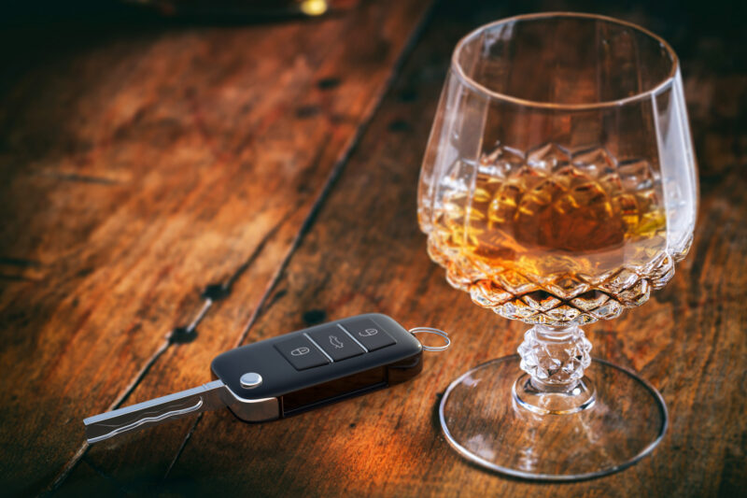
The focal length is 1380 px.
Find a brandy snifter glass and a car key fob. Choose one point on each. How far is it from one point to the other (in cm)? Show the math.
Brandy snifter glass: at (556, 230), depth ≈ 39.1 cm
Car key fob: at (288, 375), depth ≈ 40.1 cm
Difference across the image ≈ 8.8 cm
Depth difference = 40.1 − 39.1 = 1.0 cm
Distance = √(difference across the image² + depth difference²) = √(8.8² + 1.0²) = 8.9 cm
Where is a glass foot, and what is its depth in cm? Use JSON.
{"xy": [553, 420], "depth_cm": 40.3}
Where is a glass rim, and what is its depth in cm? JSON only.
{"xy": [563, 106], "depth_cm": 35.5}
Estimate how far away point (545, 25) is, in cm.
42.3
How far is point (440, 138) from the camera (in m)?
0.400
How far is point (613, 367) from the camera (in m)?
0.427
